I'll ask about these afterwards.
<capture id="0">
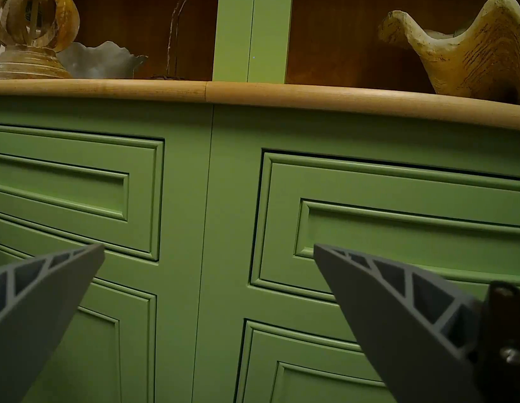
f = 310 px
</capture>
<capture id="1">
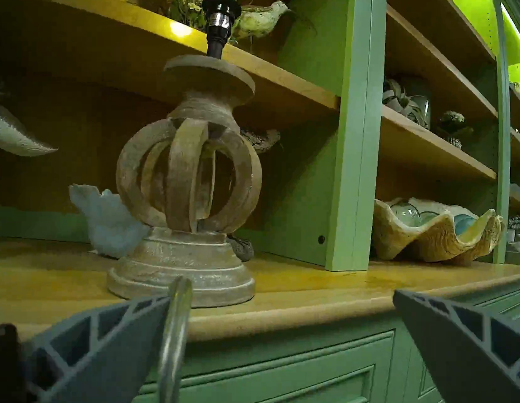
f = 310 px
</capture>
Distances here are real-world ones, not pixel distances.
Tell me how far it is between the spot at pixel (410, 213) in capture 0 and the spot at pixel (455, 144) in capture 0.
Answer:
About 6.9 cm
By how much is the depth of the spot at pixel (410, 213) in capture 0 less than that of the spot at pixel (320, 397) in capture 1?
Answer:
4.5 cm
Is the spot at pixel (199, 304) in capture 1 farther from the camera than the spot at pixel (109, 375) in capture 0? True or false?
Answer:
False
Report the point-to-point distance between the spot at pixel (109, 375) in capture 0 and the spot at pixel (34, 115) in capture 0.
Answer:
About 36.4 cm
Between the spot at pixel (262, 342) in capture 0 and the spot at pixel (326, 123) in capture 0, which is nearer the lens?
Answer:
The spot at pixel (326, 123) in capture 0
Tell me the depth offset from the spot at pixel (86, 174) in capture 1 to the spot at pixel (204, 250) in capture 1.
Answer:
About -30.0 cm
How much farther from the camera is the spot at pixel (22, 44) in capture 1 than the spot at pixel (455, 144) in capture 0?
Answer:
14.8 cm
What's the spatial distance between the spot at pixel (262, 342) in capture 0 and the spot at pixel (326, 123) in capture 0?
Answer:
About 23.2 cm
